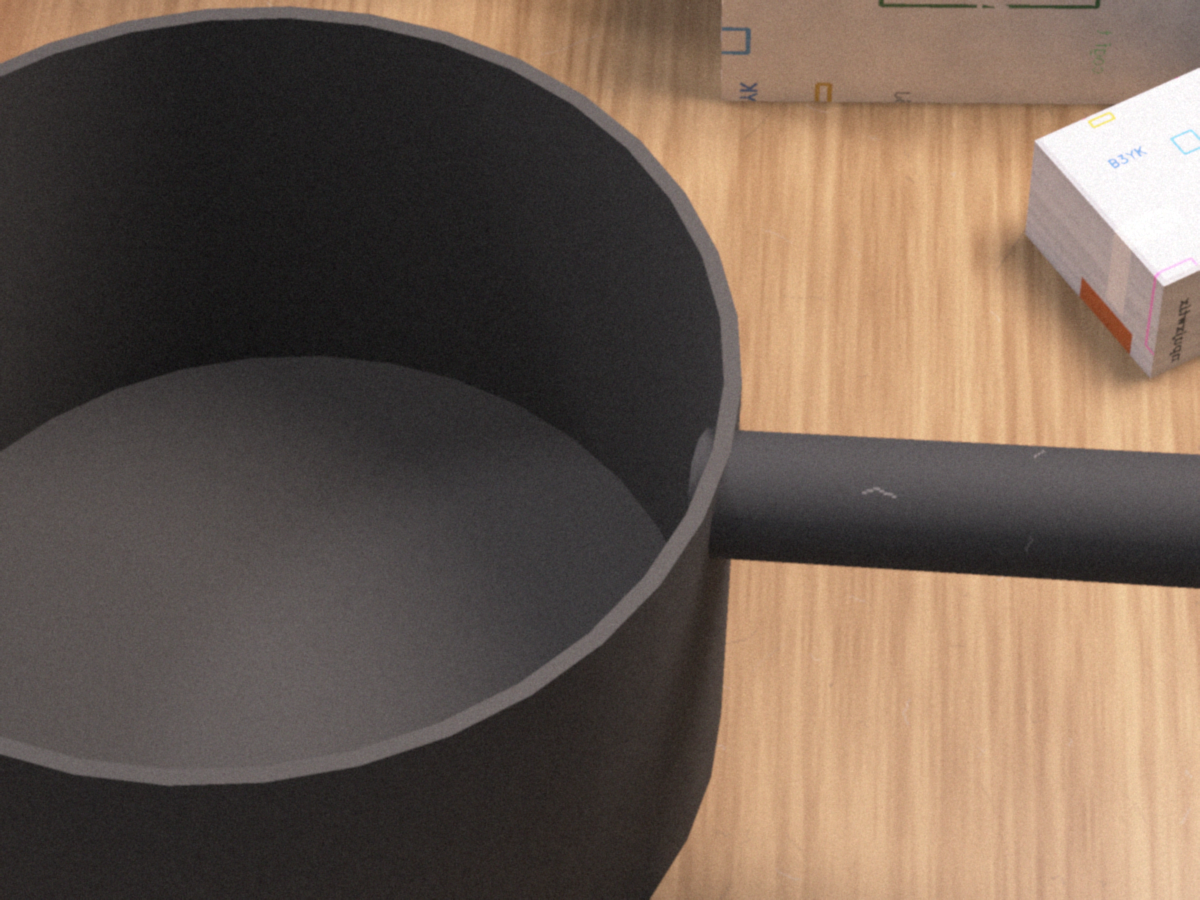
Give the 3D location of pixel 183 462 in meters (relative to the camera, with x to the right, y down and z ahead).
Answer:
(-0.081, 0.002, 0.764)

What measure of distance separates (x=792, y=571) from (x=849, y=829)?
59 millimetres

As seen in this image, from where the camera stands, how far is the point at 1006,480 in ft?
2.071

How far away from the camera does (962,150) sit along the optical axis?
32.22 inches

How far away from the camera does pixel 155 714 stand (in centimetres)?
72.6

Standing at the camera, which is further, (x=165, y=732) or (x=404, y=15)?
(x=404, y=15)

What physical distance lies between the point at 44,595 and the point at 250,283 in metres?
0.073

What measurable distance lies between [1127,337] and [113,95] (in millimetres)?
207

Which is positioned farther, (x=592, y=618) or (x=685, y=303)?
(x=592, y=618)

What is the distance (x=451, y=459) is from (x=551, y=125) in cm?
8.6

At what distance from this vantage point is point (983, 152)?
818 millimetres

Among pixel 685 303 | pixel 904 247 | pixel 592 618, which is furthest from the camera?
pixel 904 247

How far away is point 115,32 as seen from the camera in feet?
2.328

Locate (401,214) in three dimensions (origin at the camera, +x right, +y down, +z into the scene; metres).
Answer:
(-0.037, -0.044, 0.745)

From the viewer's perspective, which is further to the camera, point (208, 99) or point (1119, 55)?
point (1119, 55)

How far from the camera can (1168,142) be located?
77.9cm

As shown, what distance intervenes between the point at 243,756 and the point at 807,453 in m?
0.137

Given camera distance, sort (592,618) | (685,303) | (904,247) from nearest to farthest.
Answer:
(685,303) → (592,618) → (904,247)

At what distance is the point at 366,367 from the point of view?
778 millimetres

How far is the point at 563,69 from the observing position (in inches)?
32.87

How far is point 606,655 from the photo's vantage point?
0.626m

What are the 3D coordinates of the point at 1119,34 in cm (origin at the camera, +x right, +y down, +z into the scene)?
(10.7, -8.5, 80.9)

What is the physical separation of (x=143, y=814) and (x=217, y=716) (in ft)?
0.366
